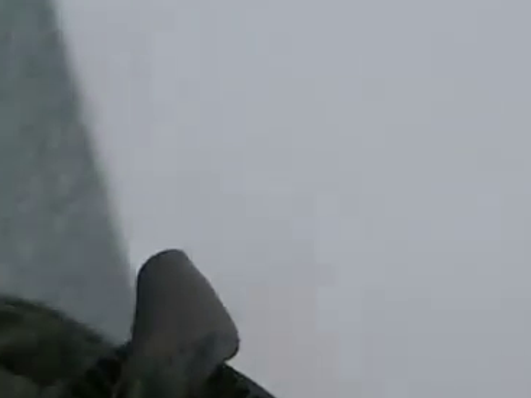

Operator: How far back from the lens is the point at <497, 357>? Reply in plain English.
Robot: Looking through the camera, the point at <497, 357> is about 35.5 cm away.
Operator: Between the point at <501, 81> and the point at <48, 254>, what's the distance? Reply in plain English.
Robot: The point at <501, 81> and the point at <48, 254> sit about 26.1 cm from each other.
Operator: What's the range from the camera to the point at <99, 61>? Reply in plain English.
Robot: The distance from the camera to the point at <99, 61> comes out to 42.2 cm.
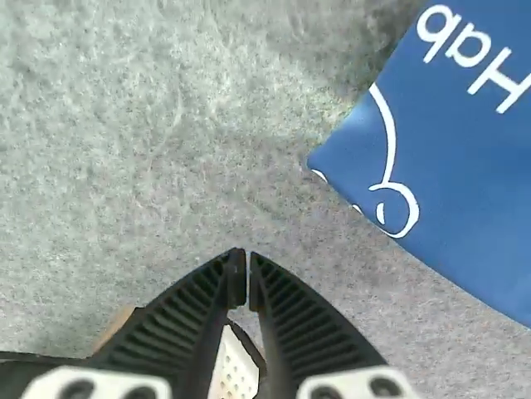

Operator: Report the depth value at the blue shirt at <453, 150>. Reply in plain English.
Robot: The z-distance from the camera to the blue shirt at <453, 150> is 15.3 cm.
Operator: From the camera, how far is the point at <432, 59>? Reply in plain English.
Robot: The image puts the point at <432, 59> at a depth of 14.6 cm.
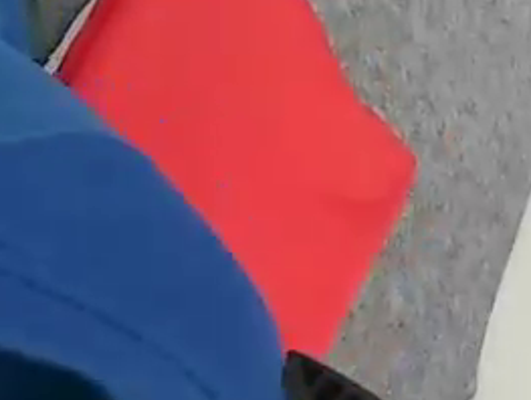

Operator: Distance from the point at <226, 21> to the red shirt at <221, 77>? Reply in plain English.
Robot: The real-world distance between the red shirt at <221, 77> and the point at <226, 21> is approximately 1.9 cm.
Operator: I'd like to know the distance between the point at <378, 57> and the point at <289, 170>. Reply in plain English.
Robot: Straight-line distance, the point at <378, 57> to the point at <289, 170>: 14.6 cm.
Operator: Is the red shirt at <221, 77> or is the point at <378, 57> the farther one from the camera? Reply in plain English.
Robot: In this photo, of the red shirt at <221, 77> and the point at <378, 57>, the more distant one is the point at <378, 57>.
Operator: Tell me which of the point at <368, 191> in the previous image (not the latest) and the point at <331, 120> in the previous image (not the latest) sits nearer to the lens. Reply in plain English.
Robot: Of the two, the point at <368, 191> in the previous image (not the latest) and the point at <331, 120> in the previous image (not the latest), the one nearest the camera is the point at <368, 191> in the previous image (not the latest).
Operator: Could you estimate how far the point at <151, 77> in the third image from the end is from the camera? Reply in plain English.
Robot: The point at <151, 77> in the third image from the end sits 41.2 cm from the camera.
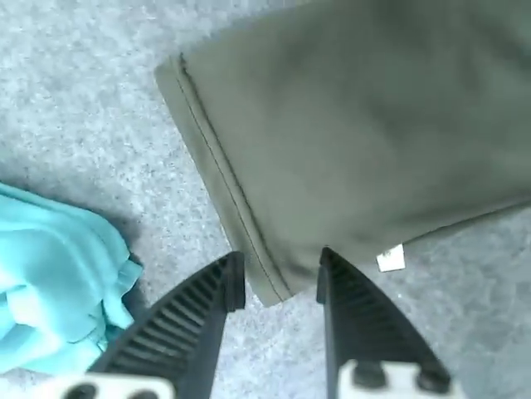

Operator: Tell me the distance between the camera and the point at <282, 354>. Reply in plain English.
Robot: The distance from the camera to the point at <282, 354> comes out to 25.6 cm.
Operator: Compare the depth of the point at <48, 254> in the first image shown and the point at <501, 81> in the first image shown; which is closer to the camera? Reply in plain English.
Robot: Of the point at <48, 254> in the first image shown and the point at <501, 81> in the first image shown, the lower depth value goes to the point at <501, 81> in the first image shown.
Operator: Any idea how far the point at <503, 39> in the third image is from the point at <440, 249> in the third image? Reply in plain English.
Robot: The distance of the point at <503, 39> in the third image from the point at <440, 249> in the third image is about 13.7 cm.
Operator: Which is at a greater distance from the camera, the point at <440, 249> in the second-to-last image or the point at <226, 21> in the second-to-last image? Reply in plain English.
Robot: Ranking the point at <440, 249> in the second-to-last image and the point at <226, 21> in the second-to-last image by depth, the farther comes out as the point at <440, 249> in the second-to-last image.
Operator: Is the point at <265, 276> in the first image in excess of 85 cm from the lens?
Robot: nope
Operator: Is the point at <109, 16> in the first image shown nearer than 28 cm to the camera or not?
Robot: nope
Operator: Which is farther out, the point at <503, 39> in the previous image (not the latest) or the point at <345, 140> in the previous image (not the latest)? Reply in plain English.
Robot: Between the point at <503, 39> in the previous image (not the latest) and the point at <345, 140> in the previous image (not the latest), the one lying at greater depth is the point at <503, 39> in the previous image (not the latest).
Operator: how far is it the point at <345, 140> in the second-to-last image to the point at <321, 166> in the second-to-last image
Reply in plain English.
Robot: Taking depth into account, the point at <345, 140> in the second-to-last image and the point at <321, 166> in the second-to-last image are 1.8 cm apart.
